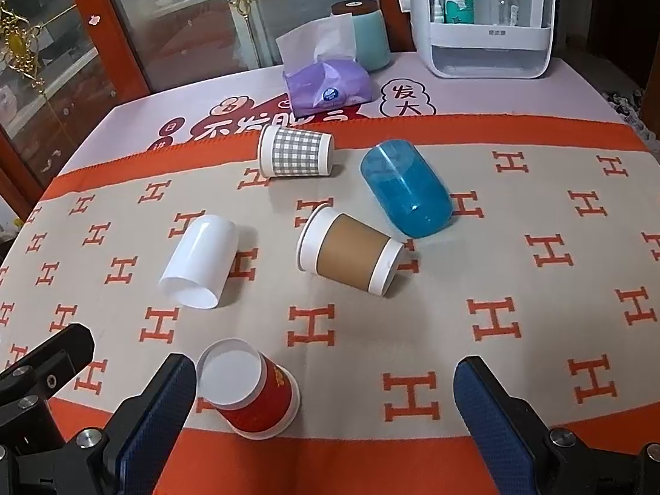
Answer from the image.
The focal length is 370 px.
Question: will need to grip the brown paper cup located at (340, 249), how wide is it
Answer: roughly 5.9 cm

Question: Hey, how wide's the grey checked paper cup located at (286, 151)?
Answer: roughly 6.2 cm

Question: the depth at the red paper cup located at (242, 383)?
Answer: roughly 25.5 cm

